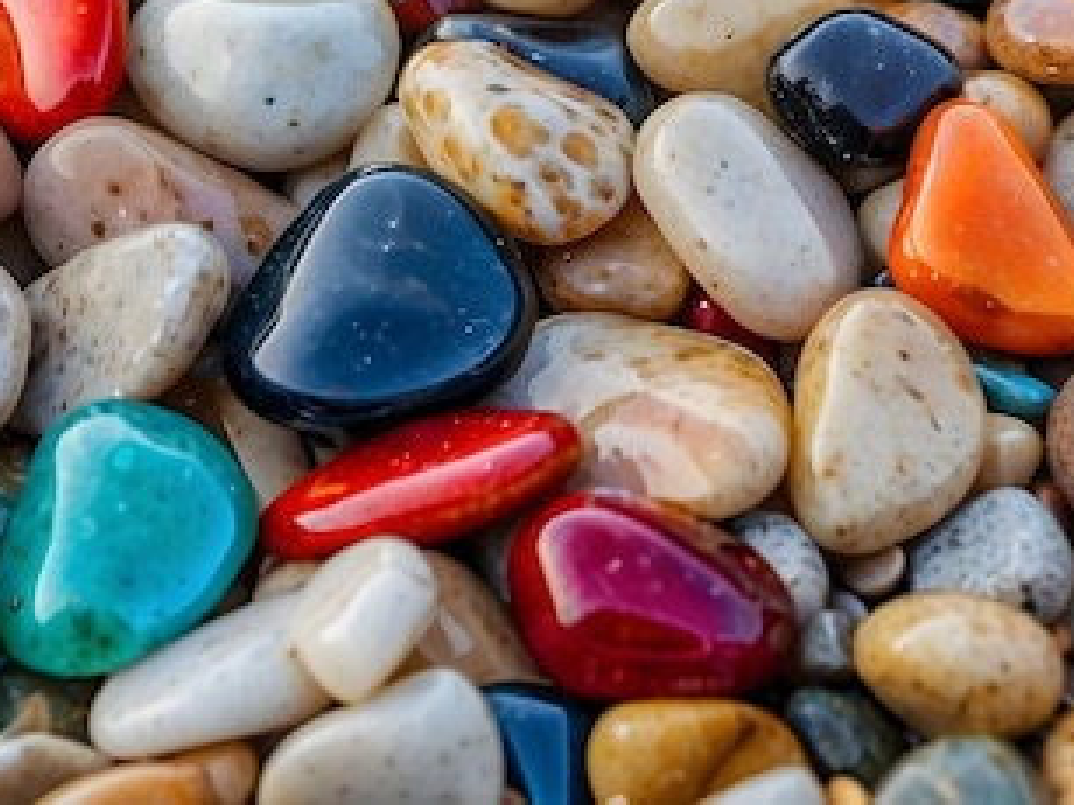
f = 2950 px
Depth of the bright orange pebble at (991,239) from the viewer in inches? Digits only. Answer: 11.1
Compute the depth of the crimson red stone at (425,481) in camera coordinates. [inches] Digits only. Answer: 10.3
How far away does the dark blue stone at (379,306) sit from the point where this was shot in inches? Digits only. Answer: 10.6
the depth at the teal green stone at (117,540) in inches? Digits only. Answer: 10.2
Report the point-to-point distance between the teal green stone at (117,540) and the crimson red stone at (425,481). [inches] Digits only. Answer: 1.1
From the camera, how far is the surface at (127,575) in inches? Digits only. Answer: 10.2
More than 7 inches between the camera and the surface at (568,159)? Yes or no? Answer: yes
